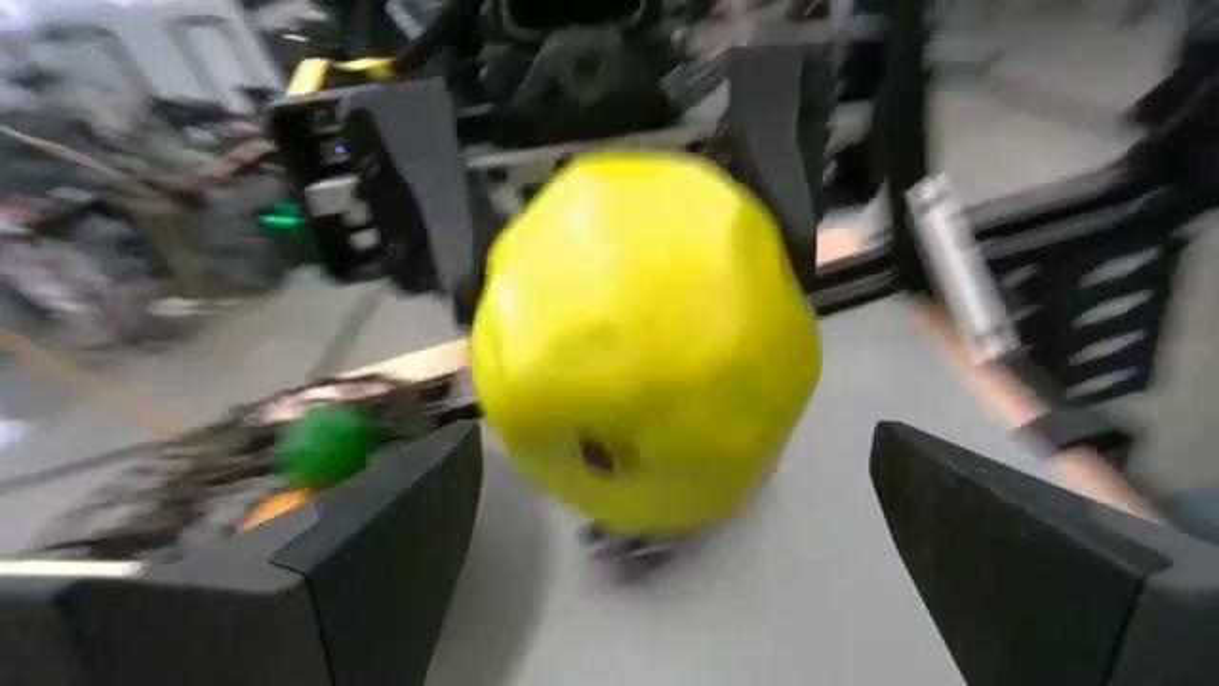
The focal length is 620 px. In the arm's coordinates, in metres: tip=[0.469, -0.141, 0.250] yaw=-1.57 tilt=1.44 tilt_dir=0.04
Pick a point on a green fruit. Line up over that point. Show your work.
Green fruit: at (328, 444)
Where the gripper would land: (671, 456)
Offset right in the picture ≈ -0.270 m
Offset up in the picture ≈ 0.276 m
Picture right, in the arm's axes = (cos(yaw), sin(yaw)) = (cos(-1.57), sin(-1.57)) = (0.001, -1.000)
Picture up, in the arm's axes = (-sin(yaw), cos(yaw)) = (1.000, 0.001)
Move = offset right × picture right + offset up × picture up = -0.270 × (0.001, -1.000) + 0.276 × (1.000, 0.001) = (0.276, 0.270) m
Target = tip + move = (0.469, -0.141) + (0.276, 0.270) = (0.745, 0.129) m
Distance to move = √(0.276² + 0.270²) = 0.386 m
Lined up to begin with (within 0.02 m)? 0.386 ≥ 0.02, so no
